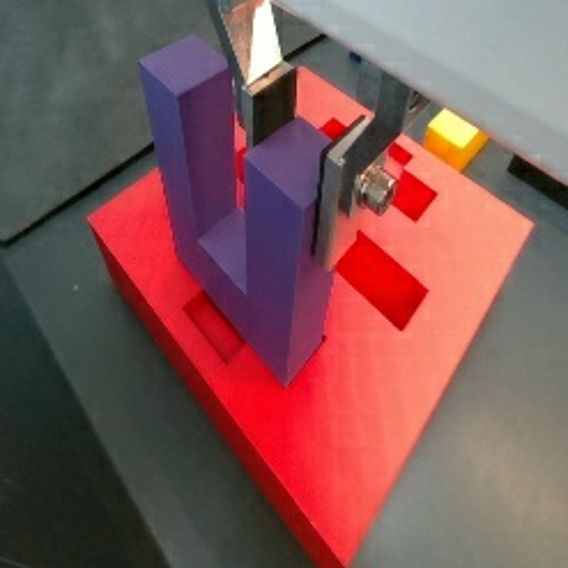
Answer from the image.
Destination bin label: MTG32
**Range to the red board @ x=336, y=449?**
18.2 centimetres

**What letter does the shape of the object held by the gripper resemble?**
It is shaped like the letter U.

**Measure the straight-line distance from the red board @ x=336, y=449 to the spot at x=525, y=523.**
13.4 centimetres

**Tell me how far it is between the spot at x=277, y=513 and the spot at x=97, y=490.**
10.2 centimetres

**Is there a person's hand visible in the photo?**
No, there is no person's hand visible in the photo.

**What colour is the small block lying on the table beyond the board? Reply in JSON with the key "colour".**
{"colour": "yellow"}

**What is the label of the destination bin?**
The destination bin label is MTG32.

